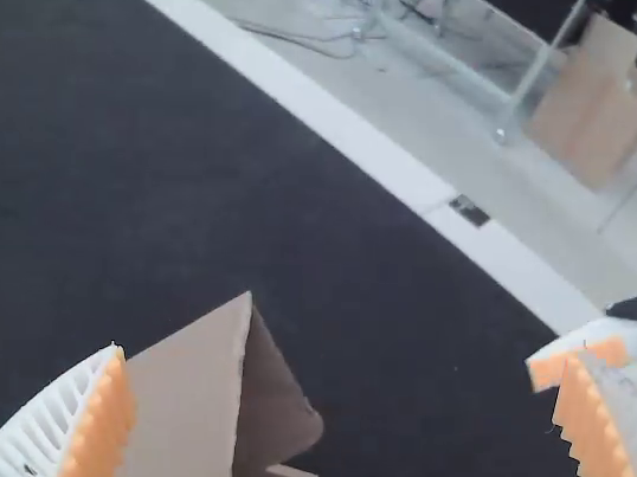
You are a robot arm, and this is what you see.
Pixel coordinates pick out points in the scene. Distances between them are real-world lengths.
Going straight from the point at (578, 50) to the point at (533, 202) covers 3.0 ft.
The point at (541, 129) sits 10.6 ft from the camera.
The point at (354, 392) sits 1.5 ft from the camera.
Seen from the camera, the point at (309, 17) lies at a depth of 11.3 ft.
Looking through the camera, the point at (533, 202) is about 8.9 ft away.
